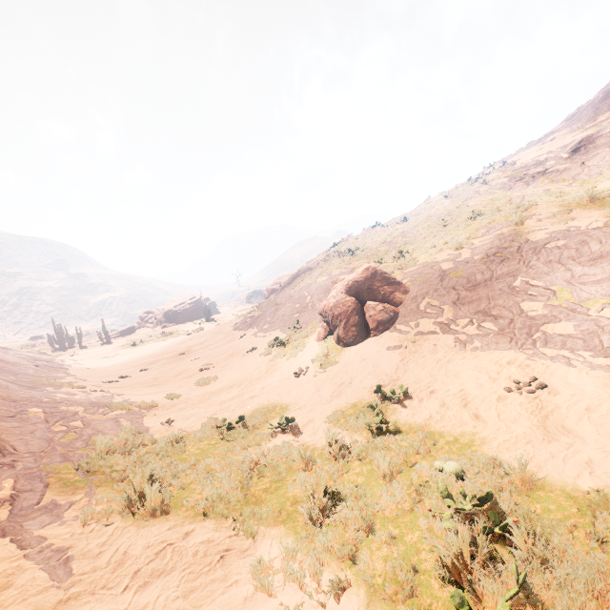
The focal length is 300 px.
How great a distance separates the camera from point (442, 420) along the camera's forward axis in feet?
20.8

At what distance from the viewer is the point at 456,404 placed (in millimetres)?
6715

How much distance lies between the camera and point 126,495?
4859 millimetres

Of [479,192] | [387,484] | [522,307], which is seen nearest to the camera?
[387,484]

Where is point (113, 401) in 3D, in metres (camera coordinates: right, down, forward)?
(-6.47, 3.27, 10.32)

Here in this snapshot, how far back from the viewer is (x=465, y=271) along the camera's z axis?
448 inches

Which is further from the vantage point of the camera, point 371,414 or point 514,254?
point 514,254

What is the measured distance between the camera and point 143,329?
183ft

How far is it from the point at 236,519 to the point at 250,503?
372 mm

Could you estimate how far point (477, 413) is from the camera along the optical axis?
6273 mm

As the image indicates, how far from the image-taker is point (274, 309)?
853 inches

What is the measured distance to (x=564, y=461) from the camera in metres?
4.64

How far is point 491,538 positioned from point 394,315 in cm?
853

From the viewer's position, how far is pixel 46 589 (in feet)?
11.4

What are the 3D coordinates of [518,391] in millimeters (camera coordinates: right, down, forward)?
(4545, 1840, 6508)

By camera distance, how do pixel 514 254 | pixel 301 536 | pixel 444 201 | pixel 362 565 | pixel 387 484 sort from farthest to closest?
pixel 444 201
pixel 514 254
pixel 387 484
pixel 301 536
pixel 362 565

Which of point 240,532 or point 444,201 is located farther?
point 444,201

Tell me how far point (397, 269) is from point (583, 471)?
11719mm

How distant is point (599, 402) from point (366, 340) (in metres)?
6.77

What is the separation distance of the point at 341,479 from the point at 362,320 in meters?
7.32

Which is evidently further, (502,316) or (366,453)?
(502,316)

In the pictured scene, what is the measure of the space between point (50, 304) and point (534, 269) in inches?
3987

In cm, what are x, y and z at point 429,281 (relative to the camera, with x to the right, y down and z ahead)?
(505, -95, 1238)
